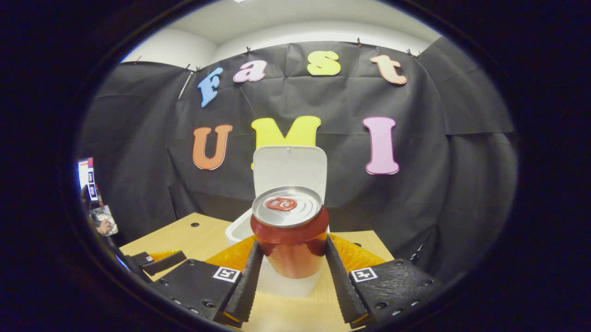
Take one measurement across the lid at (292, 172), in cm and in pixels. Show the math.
True size ≈ 19.5 cm
Edge pixels: (253, 170), (326, 175)
Size in the image = √((326 − 253)² + (175 − 170)²) = 73 px
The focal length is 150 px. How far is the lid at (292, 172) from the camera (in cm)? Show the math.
Depth = focal length × true size / size in the image = 150 × 19.5 / 73 = 40.1 cm
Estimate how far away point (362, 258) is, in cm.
7.8
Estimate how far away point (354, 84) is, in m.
0.61
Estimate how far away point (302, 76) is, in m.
0.66
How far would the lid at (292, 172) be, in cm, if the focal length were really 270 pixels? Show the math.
Depth = focal length × true size / size in the image = 270 × 19.5 / 73 = 72.1 cm
